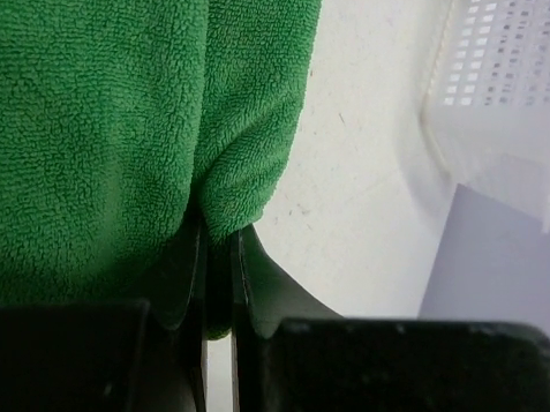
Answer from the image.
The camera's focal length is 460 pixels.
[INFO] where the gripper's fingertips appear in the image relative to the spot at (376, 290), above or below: above
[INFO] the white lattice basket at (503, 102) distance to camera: 335 mm
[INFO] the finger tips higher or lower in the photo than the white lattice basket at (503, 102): lower
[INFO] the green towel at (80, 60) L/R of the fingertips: left
